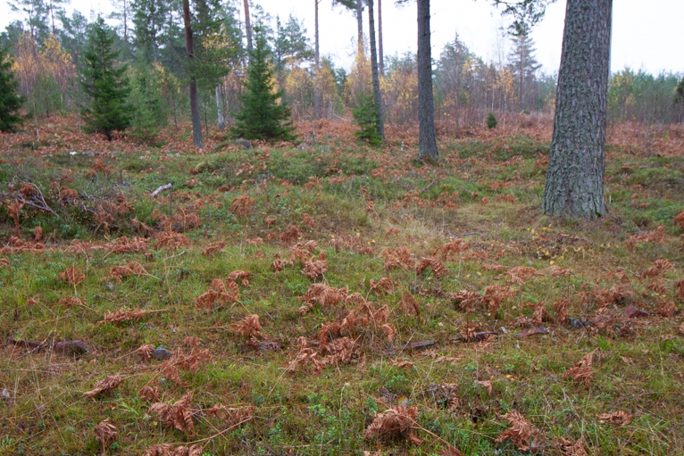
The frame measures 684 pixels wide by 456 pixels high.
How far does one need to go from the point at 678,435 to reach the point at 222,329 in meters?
3.06

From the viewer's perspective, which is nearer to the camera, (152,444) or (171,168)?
(152,444)

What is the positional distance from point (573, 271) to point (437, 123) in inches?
761

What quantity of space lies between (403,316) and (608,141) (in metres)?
18.3

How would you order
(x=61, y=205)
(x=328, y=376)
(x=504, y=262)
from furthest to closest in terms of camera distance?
(x=61, y=205)
(x=504, y=262)
(x=328, y=376)

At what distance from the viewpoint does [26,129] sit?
57.2 ft

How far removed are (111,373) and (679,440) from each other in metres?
3.48

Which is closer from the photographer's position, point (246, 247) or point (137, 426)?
point (137, 426)

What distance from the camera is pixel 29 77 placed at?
24.9 metres

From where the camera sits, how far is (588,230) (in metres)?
6.95

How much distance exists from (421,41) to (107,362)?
1249cm

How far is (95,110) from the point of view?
18.4 m

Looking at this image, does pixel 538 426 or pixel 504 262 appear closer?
pixel 538 426

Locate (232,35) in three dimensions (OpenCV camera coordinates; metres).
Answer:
(-4.80, -8.26, 19.64)

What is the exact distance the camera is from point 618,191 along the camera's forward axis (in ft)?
31.0

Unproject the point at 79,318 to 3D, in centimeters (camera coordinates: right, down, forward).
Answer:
(-230, 79, 373)

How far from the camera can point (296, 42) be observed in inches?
1697

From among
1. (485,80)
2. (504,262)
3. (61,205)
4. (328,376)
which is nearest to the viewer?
(328,376)

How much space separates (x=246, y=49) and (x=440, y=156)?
558 inches

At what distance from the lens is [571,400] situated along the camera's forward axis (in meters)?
2.95

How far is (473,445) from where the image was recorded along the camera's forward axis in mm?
2521

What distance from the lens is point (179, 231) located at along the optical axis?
6.70m

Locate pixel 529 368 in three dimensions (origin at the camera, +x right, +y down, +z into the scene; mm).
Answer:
(1291, 997, 3299)
